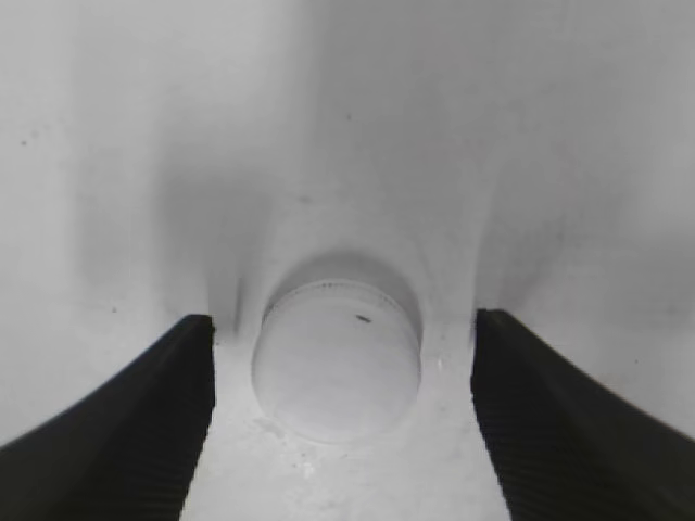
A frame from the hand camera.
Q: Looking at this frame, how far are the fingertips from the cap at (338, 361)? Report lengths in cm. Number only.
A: 0.4
